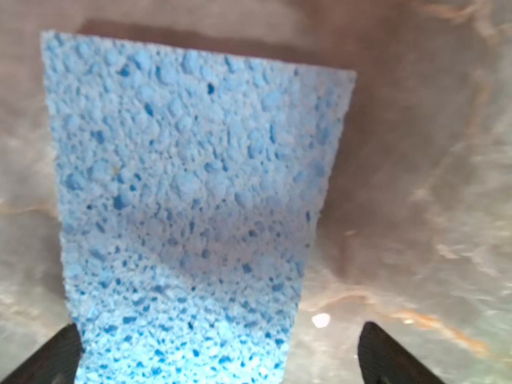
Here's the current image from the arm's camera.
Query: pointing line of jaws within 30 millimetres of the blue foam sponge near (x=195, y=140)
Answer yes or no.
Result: no
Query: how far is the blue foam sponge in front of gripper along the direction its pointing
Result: ~10 millimetres
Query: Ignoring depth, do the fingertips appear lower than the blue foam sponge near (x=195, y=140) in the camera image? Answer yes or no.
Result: yes
